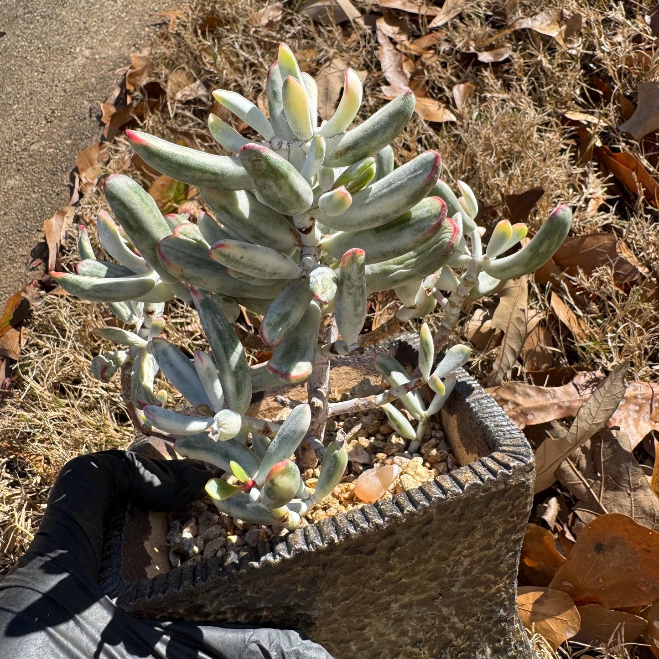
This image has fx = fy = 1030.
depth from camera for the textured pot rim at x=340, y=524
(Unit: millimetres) About 322 mm
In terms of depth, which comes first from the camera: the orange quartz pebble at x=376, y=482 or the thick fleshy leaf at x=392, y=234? The thick fleshy leaf
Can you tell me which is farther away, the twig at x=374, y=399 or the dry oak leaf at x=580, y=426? The dry oak leaf
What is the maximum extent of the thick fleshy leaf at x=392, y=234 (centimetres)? About 3.6 cm
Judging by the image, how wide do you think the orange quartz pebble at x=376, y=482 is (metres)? About 0.010 m
